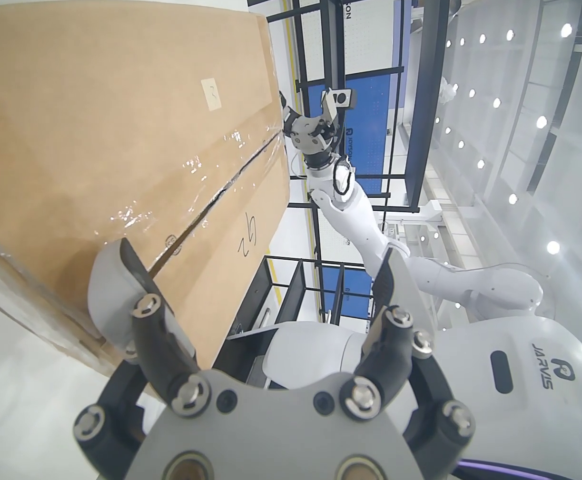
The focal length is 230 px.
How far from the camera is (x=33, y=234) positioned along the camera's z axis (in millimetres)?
74

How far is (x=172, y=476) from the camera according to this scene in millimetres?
42

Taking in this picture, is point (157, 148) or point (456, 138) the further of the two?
point (456, 138)

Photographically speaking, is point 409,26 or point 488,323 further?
point 409,26

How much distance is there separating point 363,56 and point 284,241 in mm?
2099

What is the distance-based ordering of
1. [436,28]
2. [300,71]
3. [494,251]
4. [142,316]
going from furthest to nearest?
1. [494,251]
2. [300,71]
3. [436,28]
4. [142,316]

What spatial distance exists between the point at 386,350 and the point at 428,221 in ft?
18.313

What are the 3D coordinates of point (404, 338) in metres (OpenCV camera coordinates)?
(0.037, 0.033, 0.076)

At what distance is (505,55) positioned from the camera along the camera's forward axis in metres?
3.550

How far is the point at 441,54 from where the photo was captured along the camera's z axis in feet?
2.193

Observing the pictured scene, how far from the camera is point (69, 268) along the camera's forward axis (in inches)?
3.41

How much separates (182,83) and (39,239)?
13.0 cm

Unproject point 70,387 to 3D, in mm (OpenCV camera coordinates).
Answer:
(-238, 160, 211)

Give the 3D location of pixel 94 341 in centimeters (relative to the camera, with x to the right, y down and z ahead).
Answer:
(-9.1, 4.7, 9.5)

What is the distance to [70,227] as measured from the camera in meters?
0.087

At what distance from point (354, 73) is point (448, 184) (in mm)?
3817

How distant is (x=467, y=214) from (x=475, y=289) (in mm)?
5023

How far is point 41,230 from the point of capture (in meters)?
0.076

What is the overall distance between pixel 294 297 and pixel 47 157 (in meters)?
1.748

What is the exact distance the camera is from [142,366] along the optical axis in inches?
2.56

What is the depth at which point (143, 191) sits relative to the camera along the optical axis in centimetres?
12.7

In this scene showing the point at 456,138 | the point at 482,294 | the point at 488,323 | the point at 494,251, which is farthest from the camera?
the point at 456,138

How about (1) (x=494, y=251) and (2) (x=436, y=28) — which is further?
(1) (x=494, y=251)
